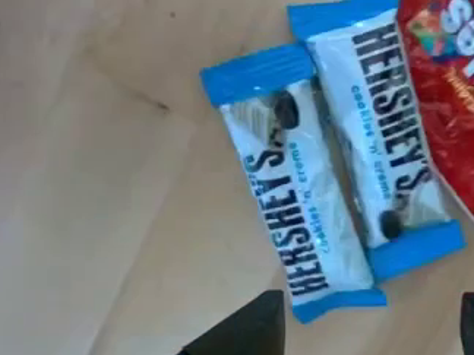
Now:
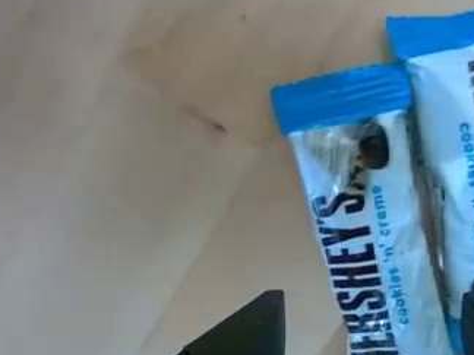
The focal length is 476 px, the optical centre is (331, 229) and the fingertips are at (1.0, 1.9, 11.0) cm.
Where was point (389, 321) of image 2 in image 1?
[315, 251]
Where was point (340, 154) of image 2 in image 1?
[260, 119]
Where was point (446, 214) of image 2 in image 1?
[353, 161]
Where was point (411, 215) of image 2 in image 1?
[323, 164]
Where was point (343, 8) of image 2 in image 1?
[252, 1]
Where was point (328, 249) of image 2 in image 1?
[260, 198]
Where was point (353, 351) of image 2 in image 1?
[290, 281]
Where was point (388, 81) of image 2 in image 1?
[293, 57]
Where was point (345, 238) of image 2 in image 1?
[273, 187]
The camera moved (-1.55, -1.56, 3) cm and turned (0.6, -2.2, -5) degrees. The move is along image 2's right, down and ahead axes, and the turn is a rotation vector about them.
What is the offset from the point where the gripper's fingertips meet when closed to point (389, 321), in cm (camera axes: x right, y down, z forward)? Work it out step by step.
In image 1: (315, 251)
Lens distortion: small
Corrected for the turn = (315, 251) rotated by (-0.6, 2.2, 5) degrees = (331, 255)
Disparity in y = 255 - 321 = -66 px
Pixels from centre = 255 - 229 = 26 px
Depth = (focal length × move down - pixels from centre × move ahead) / disparity = (476 × (-1.56) - 26 × 3) / (-66) = (-742.56 - 78) / (-66) = -820.56 / (-66) = 12.4 cm
Right of the camera = (x - centre x) × depth / focal length = (389 - 331) × 12.4 / 476 = 1.5 cm
Down from the camera = (y - centre y) × depth / focal length = (321 - 229) × 12.4 / 476 = 2.4 cm
Offset = (right, down, depth) - fingertips = (1.5, 2.4, 12.4) - (1.0, 1.9, 11.0) = (0.5, 0.5, 1.4) cm
Would the fingertips close on that exact spot? maybe
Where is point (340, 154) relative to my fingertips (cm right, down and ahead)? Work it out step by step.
In image 1: (260, 119)
Lens distortion: small
Corrected for the turn = (260, 119) rotated by (-0.6, 2.2, 5) degrees = (288, 120)
Disparity in x = 288 - 340 = -52 px
Pixels from centre = 288 - 331 = -43 px
Depth = (focal length × move right - pixels from centre × move ahead) / disparity = (476 × (-1.55) - (-43) × 3) / (-52) = (-737.8 - (-129)) / (-52) = -608.8 / (-52) = 11.7 cm
Right of the camera = (x - centre x) × depth / focal length = (340 - 331) × 11.7 / 476 = 0.2 cm
Down from the camera = (y - centre y) × depth / focal length = (154 - 229) × 11.7 / 476 = -1.8 cm
Offset = (right, down, depth) - fingertips = (0.2, -1.8, 11.7) - (1.0, 1.9, 11.0) = (-0.8, -3.7, 0.7) cm
Would the fingertips close on that exact spot? no
